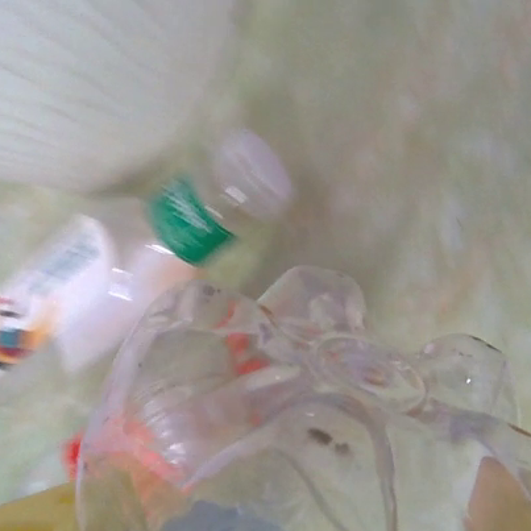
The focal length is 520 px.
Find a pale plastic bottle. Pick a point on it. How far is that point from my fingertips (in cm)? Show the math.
Where the fingertips would meet: at (304, 491), depth ≈ 9.3 cm
Pale plastic bottle: at (78, 297), depth ≈ 24.2 cm
Ahead = object depth - fingertip depth = 24.2 - 9.3 = 14.9 cm
Right of the fingertips ≈ -10.4 cm
Down from the fingertips ≈ -3.3 cm
Distance = sqrt(ahead^2 + right^2 + down^2) = sqrt(14.9^2 + (-10.4)^2 + (-3.3)^2) = 18.5 cm
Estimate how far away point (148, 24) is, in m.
0.236
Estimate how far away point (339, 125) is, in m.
0.252
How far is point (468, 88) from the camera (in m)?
0.223
